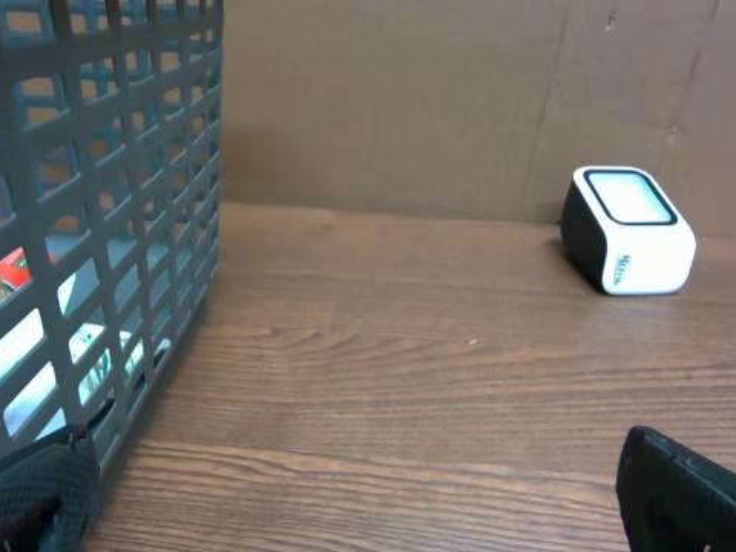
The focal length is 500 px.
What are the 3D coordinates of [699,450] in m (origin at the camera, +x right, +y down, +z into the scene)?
(0.214, 0.112, 0.325)

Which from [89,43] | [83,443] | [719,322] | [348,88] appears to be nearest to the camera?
[83,443]

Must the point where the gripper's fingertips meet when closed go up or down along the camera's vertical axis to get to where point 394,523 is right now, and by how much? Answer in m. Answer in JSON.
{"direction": "down", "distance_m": 0.099}

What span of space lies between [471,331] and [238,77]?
38.6cm

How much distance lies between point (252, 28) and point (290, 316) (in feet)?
1.076

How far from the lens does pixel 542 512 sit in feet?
0.909

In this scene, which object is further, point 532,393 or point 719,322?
point 719,322

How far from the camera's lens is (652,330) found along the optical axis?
44.0 cm

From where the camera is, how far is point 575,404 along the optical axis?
0.354 metres

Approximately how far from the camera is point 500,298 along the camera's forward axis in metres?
0.470

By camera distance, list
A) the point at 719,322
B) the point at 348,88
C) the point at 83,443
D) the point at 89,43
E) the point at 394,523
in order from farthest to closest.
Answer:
the point at 348,88
the point at 719,322
the point at 394,523
the point at 89,43
the point at 83,443

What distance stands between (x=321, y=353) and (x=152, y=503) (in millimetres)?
157

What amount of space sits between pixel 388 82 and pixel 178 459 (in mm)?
441

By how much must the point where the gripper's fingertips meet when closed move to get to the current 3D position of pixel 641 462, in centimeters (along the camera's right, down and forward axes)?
(4.9, -0.3, -1.2)

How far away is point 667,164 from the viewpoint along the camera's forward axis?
1.926 feet

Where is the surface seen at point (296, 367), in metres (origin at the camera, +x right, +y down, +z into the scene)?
(-0.053, 0.068, 0.368)

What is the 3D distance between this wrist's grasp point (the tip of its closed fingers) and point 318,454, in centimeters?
22.1

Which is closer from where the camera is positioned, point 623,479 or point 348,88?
point 623,479

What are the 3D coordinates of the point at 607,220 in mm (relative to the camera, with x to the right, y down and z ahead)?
(222, -52, 467)

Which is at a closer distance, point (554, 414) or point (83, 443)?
point (83, 443)

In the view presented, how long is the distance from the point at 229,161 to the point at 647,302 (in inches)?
19.20

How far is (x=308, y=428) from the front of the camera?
0.319 metres

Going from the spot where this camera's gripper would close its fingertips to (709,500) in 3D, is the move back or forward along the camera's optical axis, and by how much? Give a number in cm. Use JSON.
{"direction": "back", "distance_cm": 2.6}

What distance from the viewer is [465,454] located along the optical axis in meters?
0.309

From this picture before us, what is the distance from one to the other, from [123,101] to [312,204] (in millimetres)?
445

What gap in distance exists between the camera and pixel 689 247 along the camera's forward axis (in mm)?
466

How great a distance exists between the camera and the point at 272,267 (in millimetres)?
492
